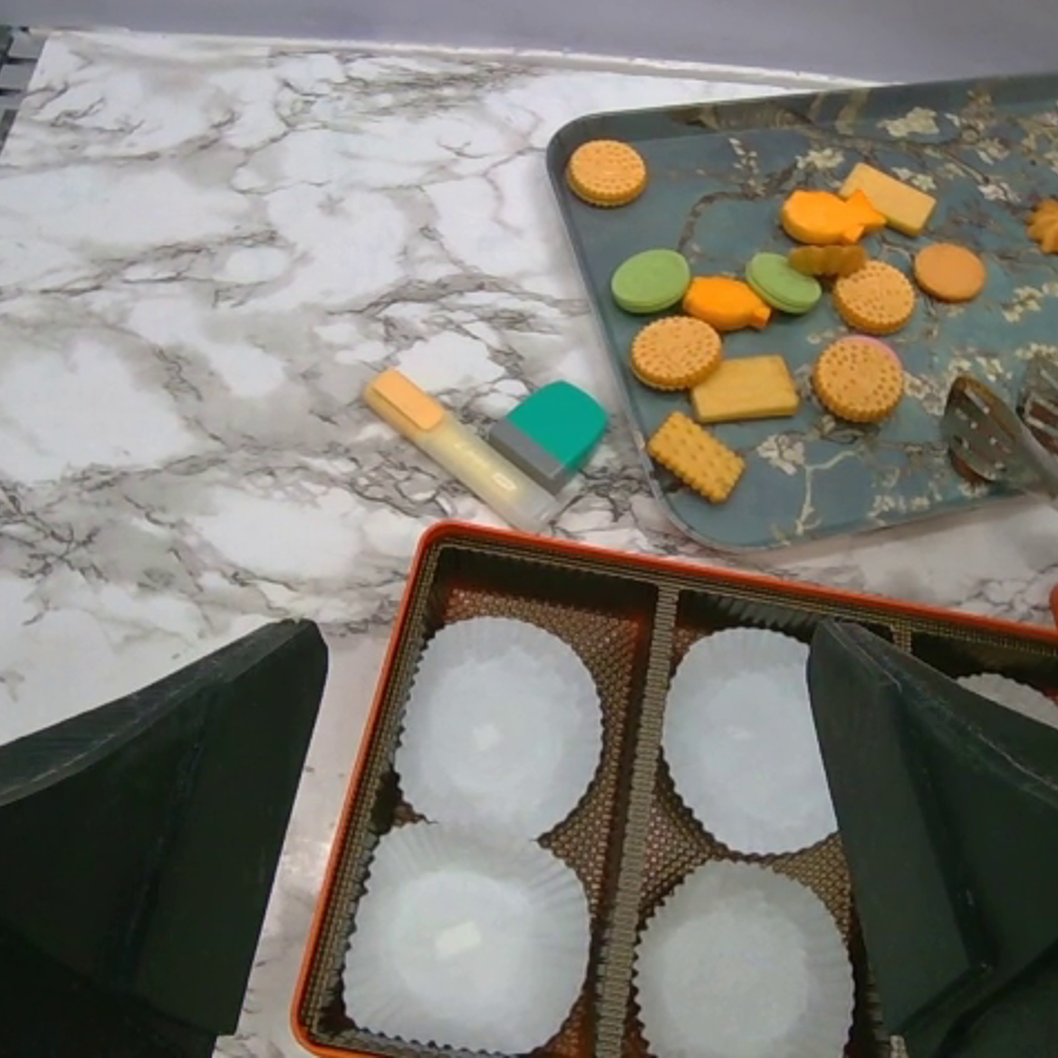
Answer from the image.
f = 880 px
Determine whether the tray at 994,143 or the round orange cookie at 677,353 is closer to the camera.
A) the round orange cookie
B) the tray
A
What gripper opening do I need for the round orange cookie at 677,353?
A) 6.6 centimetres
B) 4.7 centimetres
B
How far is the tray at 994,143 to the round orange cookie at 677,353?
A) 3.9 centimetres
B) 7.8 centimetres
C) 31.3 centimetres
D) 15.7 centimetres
C
